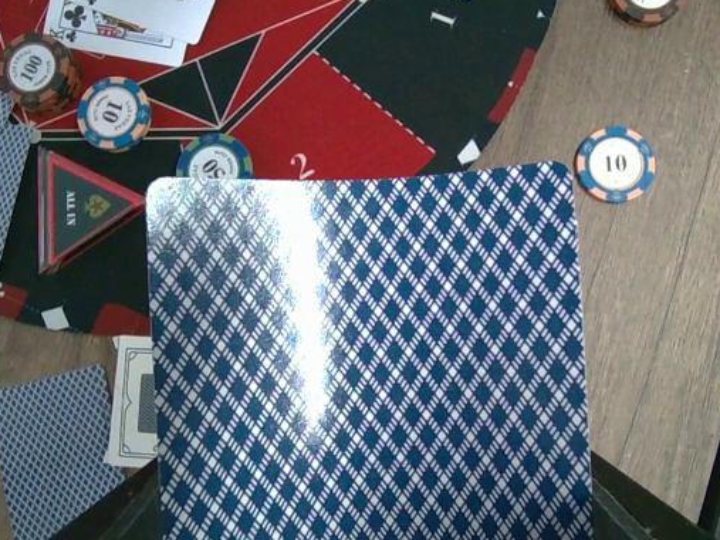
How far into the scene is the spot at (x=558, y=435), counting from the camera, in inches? 2.9
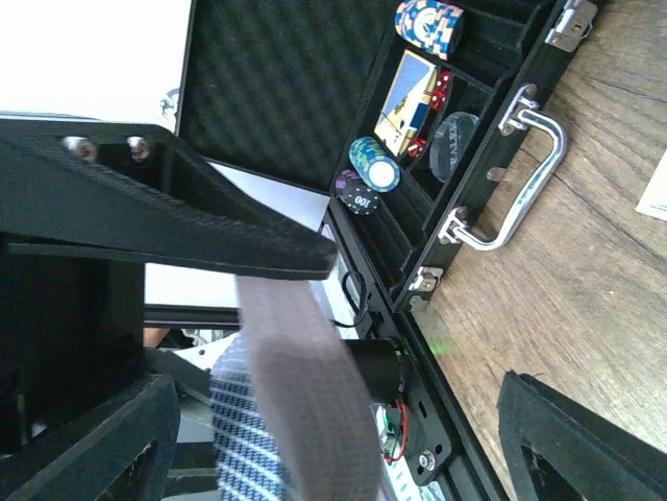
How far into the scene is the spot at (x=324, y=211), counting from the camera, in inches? 25.6
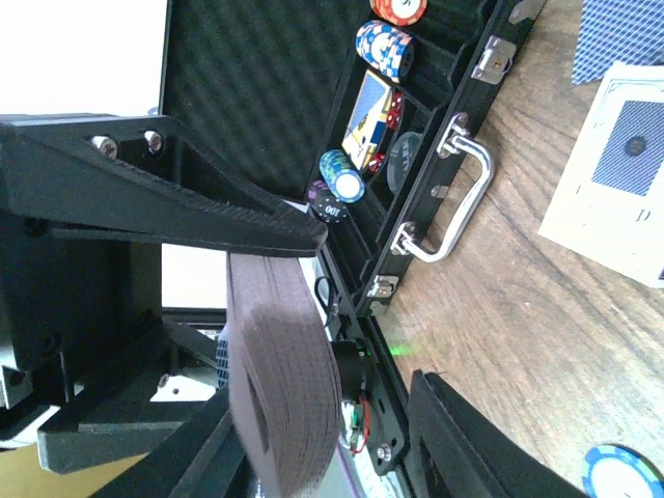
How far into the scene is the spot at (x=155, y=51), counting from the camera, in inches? 18.4
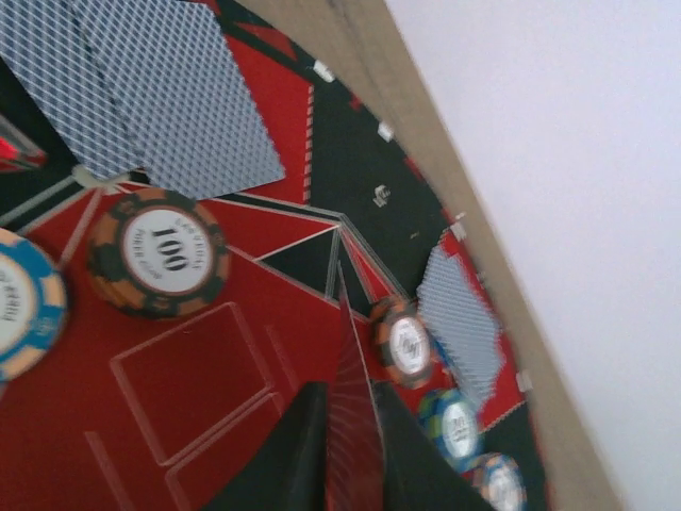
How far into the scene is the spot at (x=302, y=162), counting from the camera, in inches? 8.1
